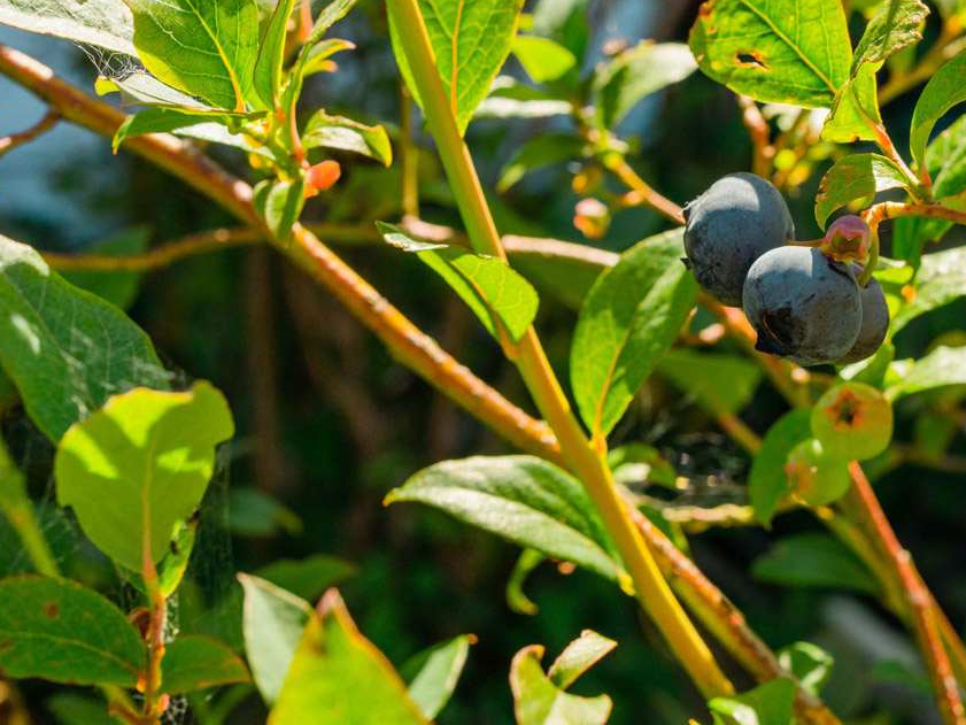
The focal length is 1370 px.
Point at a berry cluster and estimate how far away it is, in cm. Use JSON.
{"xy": [786, 275], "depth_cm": 15.6}
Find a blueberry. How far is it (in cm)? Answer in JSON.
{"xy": [733, 232], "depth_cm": 16.8}
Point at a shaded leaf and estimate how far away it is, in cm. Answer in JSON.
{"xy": [517, 506], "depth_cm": 19.4}
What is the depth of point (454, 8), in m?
0.180
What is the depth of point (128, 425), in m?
0.154
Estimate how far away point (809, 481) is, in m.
0.202
